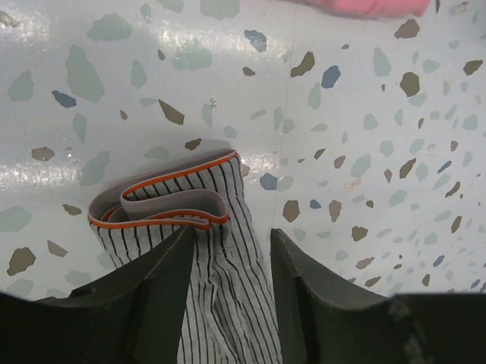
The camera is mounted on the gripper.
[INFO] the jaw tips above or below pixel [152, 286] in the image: above
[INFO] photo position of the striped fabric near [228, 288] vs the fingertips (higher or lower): lower
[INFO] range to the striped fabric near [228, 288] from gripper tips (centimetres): 7.6
